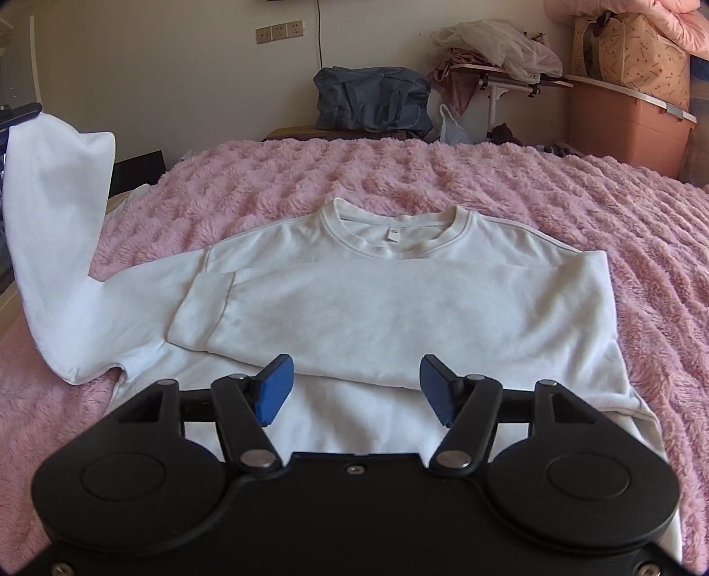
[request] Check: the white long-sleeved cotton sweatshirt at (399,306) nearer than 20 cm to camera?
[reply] No.
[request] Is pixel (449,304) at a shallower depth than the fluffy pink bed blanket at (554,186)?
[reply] Yes.
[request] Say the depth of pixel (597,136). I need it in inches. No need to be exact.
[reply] Maybe 41 in.
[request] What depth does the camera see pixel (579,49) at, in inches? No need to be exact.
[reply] The camera is 36 in from pixel (579,49).
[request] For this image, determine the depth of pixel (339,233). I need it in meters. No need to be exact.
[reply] Roughly 0.41 m.
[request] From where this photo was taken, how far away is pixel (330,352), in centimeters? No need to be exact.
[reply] It's 27 cm away.
